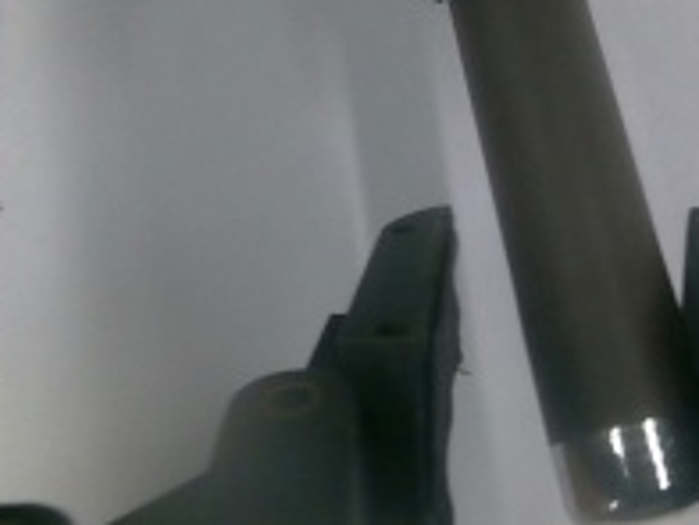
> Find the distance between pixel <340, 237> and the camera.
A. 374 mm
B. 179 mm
B.
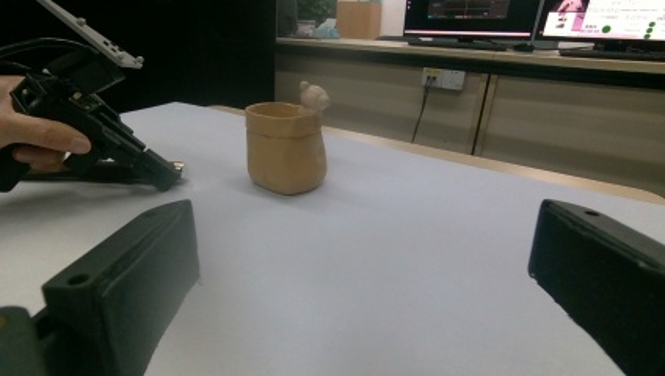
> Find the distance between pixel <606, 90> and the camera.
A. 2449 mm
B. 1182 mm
B.
